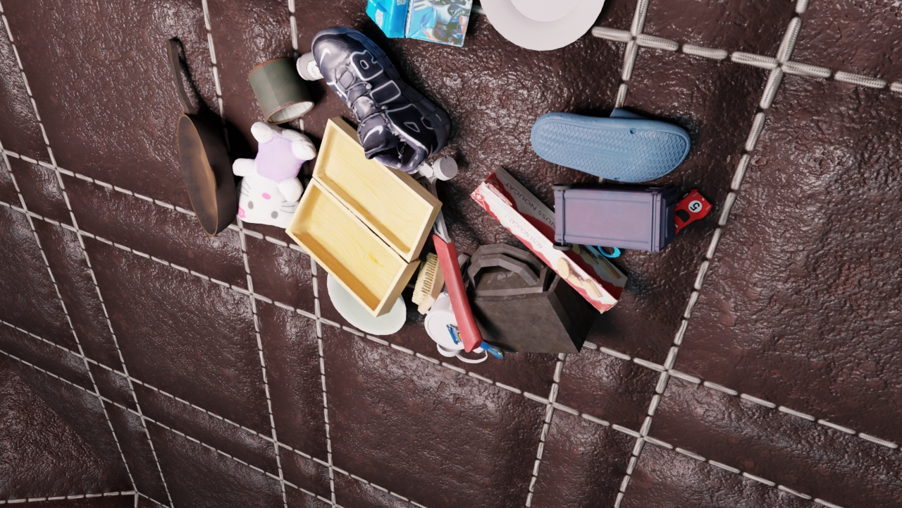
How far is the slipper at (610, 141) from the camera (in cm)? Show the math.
Edge pixels: (533, 124), (686, 157)
Actual size parallel to the image plane ≈ 21.7 cm
Size in pixels = √((686 - 533)² + (157 - 124)²) = 157 px
Focal length ≈ 650 px
Distance from the camera = focal length × actual size / size in pixels = 650 × 21.7 / 157 = 89.8 cm
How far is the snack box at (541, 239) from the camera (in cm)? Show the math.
Edge pixels: (484, 179), (618, 299)
Actual size parallel to the image plane ≈ 27.8 cm
Size in pixels = √((618 - 484)² + (299 - 179)²) = 180 px
Distance from the camera = focal length × actual size / size in pixels = 650 × 27.8 / 180 = 100.4 cm
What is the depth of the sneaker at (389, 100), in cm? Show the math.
Edge pixels: (312, 42), (429, 157)
Actual size parallel to the image plane ≈ 24.1 cm
Size in pixels = √((429 - 312)² + (157 - 42)²) = 164 px
Distance from the camera = focal length × actual size / size in pixels = 650 × 24.1 / 164 = 95.5 cm
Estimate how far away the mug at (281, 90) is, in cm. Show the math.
Edge pixels: (267, 60), (293, 120)
Actual size parallel to the image plane ≈ 10.7 cm
Size in pixels = √((293 - 267)² + (120 - 60)²) = 65 px
Distance from the camera = focal length × actual size / size in pixels = 650 × 10.7 / 65 = 107.0 cm
